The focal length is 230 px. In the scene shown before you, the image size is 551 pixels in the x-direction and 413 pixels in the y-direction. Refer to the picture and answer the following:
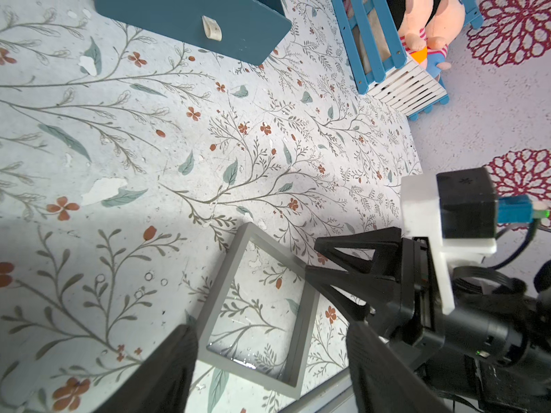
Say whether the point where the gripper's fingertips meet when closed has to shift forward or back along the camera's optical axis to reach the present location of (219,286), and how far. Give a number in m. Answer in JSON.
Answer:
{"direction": "forward", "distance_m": 0.093}

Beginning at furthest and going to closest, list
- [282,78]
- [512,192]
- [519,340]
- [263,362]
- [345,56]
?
[512,192]
[345,56]
[282,78]
[263,362]
[519,340]

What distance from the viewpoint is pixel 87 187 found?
0.536ft

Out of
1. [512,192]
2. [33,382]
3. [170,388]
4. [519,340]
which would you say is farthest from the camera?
[512,192]

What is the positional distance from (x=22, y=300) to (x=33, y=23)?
0.602ft

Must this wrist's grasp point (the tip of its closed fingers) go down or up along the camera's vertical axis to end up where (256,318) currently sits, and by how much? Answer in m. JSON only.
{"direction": "down", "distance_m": 0.048}

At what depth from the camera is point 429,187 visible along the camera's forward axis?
0.466 feet

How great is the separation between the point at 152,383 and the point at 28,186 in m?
0.16

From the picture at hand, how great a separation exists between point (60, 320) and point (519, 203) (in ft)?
0.89

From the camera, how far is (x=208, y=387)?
17.7 cm

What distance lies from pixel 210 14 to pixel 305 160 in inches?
7.29

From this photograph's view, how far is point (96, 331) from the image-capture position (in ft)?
0.48

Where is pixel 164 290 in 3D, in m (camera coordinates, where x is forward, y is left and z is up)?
(0.176, 0.084, -0.060)

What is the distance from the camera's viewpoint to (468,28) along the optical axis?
61.6cm

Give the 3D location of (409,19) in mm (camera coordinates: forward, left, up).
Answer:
(475, -281, 366)

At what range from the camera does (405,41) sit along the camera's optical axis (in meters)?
0.50

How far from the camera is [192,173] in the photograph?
21.5 cm

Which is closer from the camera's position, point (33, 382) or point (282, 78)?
point (33, 382)

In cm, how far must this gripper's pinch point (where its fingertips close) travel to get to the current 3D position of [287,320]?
15.3

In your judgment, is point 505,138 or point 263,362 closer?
point 263,362

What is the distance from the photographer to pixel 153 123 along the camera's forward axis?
204 millimetres

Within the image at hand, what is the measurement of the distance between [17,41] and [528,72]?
87.7 centimetres

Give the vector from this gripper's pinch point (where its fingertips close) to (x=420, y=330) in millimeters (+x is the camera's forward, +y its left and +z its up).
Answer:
(58, -96, -28)

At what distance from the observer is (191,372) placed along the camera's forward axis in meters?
0.09

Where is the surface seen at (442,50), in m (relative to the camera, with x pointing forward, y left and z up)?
(0.546, -0.402, 0.350)

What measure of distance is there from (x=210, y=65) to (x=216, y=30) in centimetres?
3.7

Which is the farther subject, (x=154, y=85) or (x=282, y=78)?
(x=282, y=78)
